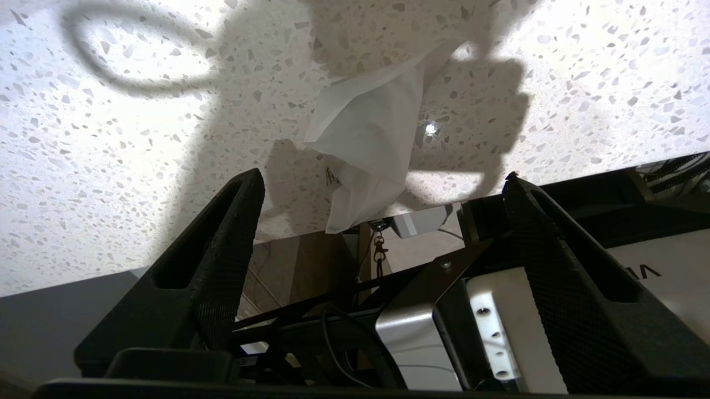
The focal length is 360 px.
From where the picture was taken, the spot at pixel (330, 175) is about 0.177 m away.
The z-distance from the camera to the spot at pixel (361, 317) is 0.308 m.
Taking depth into account, the spot at pixel (289, 129) and the spot at pixel (94, 220) are 0.135 m apart.
In camera coordinates, the spot at pixel (312, 177) has a depth of 0.185 m.
The direct distance between the spot at pixel (592, 303) and the spot at pixel (312, 177) works out to 0.135 m.
The camera sees the spot at pixel (592, 303) at a depth of 0.077 m.
The distance between the lens and the spot at pixel (289, 129) is 0.168 m.
